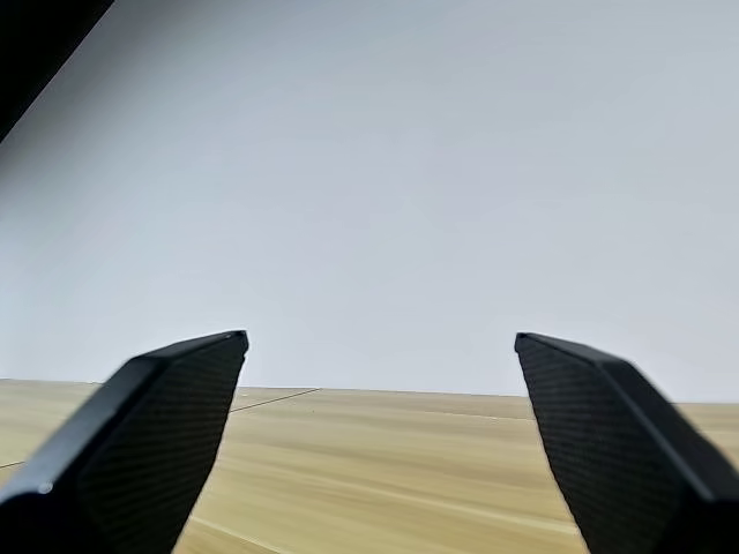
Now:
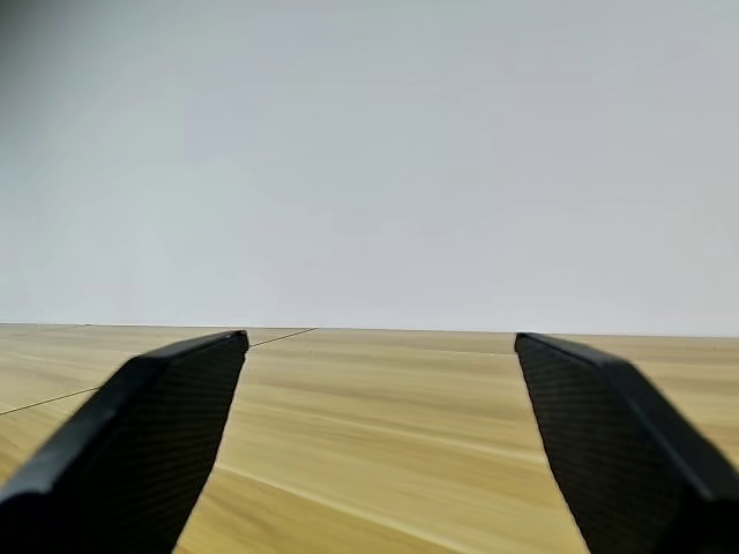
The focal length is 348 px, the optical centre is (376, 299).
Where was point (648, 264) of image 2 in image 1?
[639, 330]
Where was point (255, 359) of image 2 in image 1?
[250, 418]
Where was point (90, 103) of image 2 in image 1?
[123, 177]
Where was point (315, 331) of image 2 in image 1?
[314, 392]
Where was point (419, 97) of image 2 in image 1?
[417, 178]
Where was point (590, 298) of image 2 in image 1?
hidden
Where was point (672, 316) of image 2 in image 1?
[669, 382]
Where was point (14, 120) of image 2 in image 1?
[50, 188]
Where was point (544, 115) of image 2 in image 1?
[528, 194]
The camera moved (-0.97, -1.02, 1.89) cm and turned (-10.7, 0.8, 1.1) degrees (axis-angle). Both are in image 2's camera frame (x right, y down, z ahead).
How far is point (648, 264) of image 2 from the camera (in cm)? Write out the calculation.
Match in image 1: (639, 330)
Lens distortion: small
Corrected for the turn = (639, 330) rotated by (10.7, -0.8, -1.1) degrees = (632, 260)
Disparity in x = 632 − 648 = -16 px
Pixels from centre = 632 − 376 = 256 px
Depth = (focal length × move right − pixels from centre × move ahead) / disparity = (348 × (-0.97) − 256 × 1.89) / (-16) = (-337.56 − 483.84) / (-16) = -821.4 / (-16) = 51.3 cm
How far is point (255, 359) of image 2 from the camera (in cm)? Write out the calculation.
Match in image 1: (250, 418)
Lens distortion: small
Corrected for the turn = (250, 418) rotated by (10.7, -0.8, -1.1) degrees = (252, 352)
Disparity in y = 352 − 359 = -7 px, too small to triangulate
Estimated depth ≈ 60.5 cm
